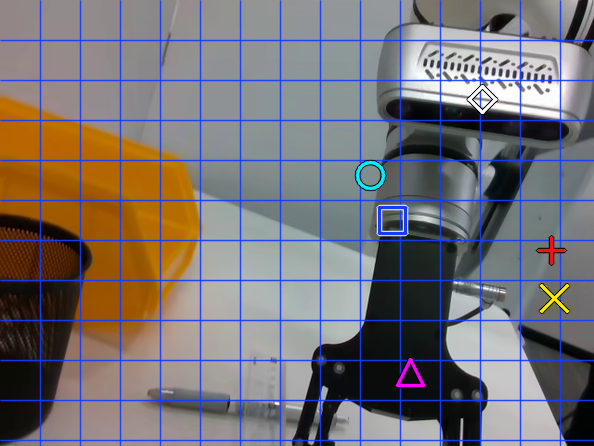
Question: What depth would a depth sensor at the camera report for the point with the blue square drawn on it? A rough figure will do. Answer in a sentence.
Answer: The point with the blue square drawn on it has a depth from the camera of 0.28 m.

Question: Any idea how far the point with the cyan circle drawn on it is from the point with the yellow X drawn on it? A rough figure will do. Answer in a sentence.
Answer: Measured in 3D, the distance from the point with the cyan circle drawn on it to the point with the yellow X drawn on it is 2.24 m.

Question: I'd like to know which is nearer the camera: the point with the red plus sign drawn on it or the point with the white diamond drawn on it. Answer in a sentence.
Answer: Weighing the point with the red plus sign drawn on it against the point with the white diamond drawn on it for camera distance, the nearer is the point with the white diamond drawn on it.

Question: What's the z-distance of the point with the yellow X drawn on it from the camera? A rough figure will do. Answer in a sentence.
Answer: The distance from the camera to the point with the yellow X drawn on it is 2.77 m.

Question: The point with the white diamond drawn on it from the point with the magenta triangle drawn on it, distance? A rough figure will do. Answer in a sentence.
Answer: Measured in 3D, the distance from the point with the white diamond drawn on it to the point with the magenta triangle drawn on it is 0.13 m.

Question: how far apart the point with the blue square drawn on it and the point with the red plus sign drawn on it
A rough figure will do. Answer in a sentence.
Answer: The point with the blue square drawn on it and the point with the red plus sign drawn on it are 1.88 m apart.

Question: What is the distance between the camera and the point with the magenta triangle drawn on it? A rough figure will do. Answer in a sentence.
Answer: The estimated depth of the point with the magenta triangle drawn on it from the camera is 0.26 m.

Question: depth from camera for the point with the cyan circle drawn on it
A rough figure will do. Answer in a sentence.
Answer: The point with the cyan circle drawn on it sits 0.90 m from the camera.

